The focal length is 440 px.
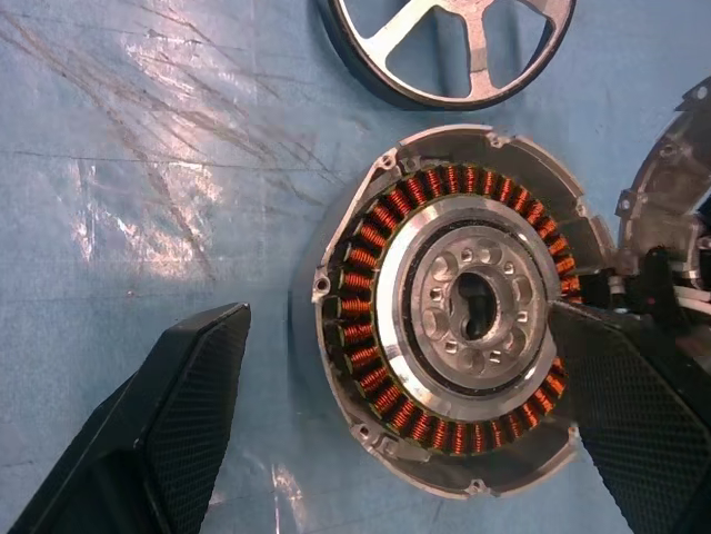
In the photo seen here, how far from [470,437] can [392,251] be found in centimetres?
5.6

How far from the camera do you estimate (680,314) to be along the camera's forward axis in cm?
11.7

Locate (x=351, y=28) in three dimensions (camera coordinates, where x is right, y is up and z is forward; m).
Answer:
(0.001, 0.072, 0.131)

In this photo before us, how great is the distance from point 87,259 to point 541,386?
12.8 cm

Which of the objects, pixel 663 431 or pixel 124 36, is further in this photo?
pixel 124 36

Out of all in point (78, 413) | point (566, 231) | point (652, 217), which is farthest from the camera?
point (566, 231)

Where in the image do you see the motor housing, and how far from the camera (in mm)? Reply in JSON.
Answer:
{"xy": [456, 306], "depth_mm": 129}

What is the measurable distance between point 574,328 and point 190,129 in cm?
10.9

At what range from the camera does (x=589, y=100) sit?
0.625ft

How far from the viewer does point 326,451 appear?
127 millimetres

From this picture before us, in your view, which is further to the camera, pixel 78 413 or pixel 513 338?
pixel 513 338

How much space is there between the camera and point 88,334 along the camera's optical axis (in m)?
0.11

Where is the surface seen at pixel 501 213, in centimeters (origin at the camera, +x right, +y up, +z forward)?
(4.6, 1.7, 13.2)

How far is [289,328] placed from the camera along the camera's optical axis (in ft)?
0.41

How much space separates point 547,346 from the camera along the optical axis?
0.13 m

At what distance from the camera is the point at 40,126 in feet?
0.35

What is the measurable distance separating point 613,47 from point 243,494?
23.7 cm

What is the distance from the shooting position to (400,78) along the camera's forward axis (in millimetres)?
150
